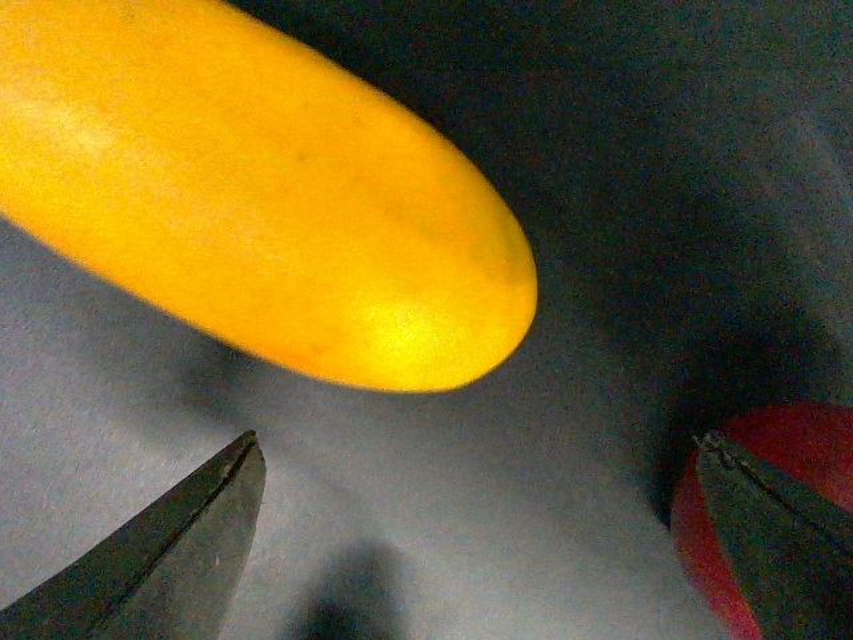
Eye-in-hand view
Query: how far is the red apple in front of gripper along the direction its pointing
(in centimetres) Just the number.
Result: 3.0
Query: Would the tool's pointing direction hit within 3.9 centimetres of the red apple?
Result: no
